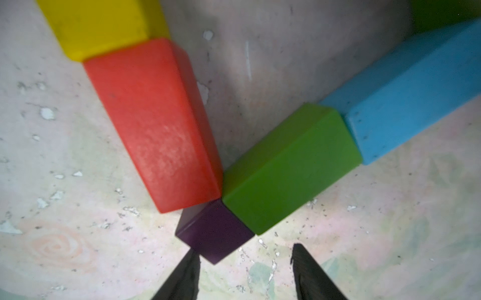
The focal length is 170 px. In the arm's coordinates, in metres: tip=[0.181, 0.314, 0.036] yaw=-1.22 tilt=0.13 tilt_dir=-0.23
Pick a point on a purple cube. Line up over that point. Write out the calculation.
Purple cube: at (214, 231)
Where the gripper would land: (240, 218)
Offset right in the image ≈ -0.014 m
Offset up in the image ≈ 0.017 m (as if seen from straight overhead; perspective puts the point's pixel below the landing spot)
Image right, in the arm's axes = (cos(yaw), sin(yaw)) = (cos(-1.22), sin(-1.22)) = (0.344, -0.939)
Image up, in the arm's axes = (-sin(yaw), cos(yaw)) = (0.939, 0.344)
Move = offset right × image right + offset up × image up = -0.014 × (0.344, -0.939) + 0.017 × (0.939, 0.344) = (0.011, 0.019) m
Goal = tip + move = (0.181, 0.314) + (0.011, 0.019) = (0.192, 0.333) m
Distance to move = √(0.011² + 0.019²) = 0.022 m
Lined up already (within 0.02 m)? 0.022 ≥ 0.02, so no
